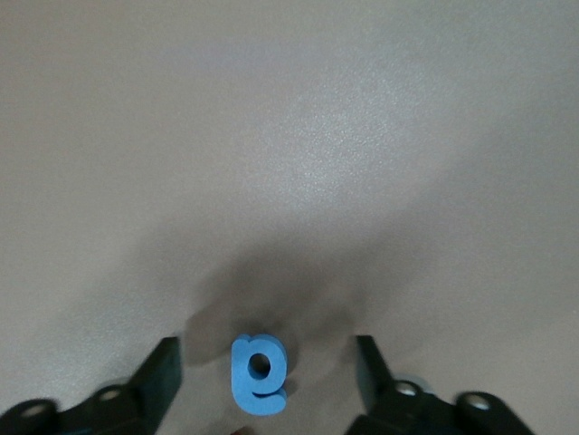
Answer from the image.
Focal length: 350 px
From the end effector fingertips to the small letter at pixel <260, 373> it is 13 mm.
